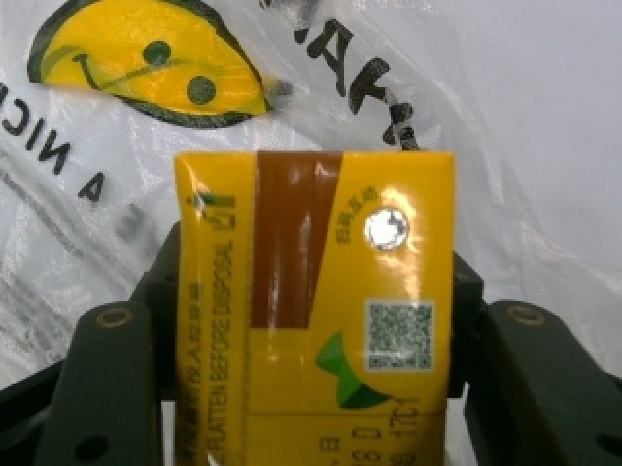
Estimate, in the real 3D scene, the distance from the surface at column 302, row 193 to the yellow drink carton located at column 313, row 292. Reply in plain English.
The direct distance between the surface at column 302, row 193 and the yellow drink carton located at column 313, row 292 works out to 0.016 m.
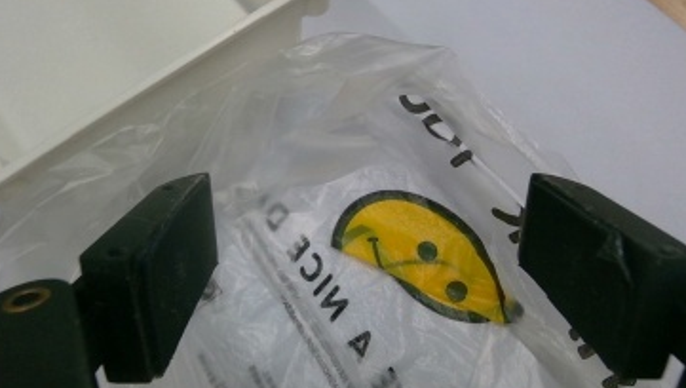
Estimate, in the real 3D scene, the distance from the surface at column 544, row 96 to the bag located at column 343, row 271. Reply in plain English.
The direct distance between the surface at column 544, row 96 and the bag located at column 343, row 271 works out to 0.177 m.
